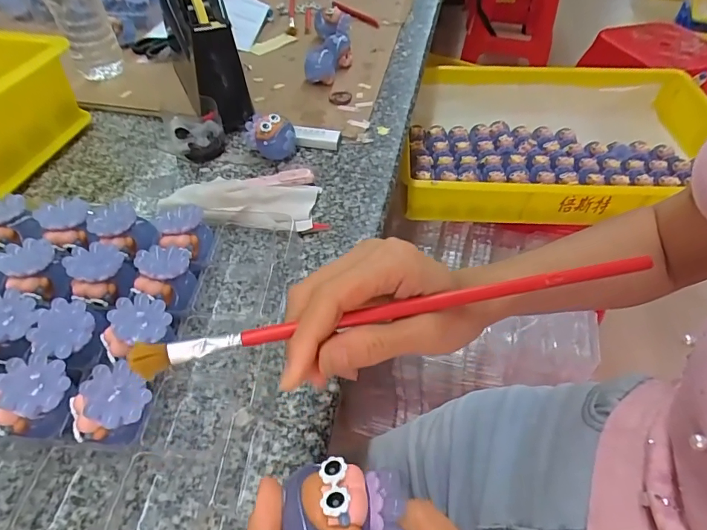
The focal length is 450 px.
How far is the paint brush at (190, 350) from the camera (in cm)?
22.1
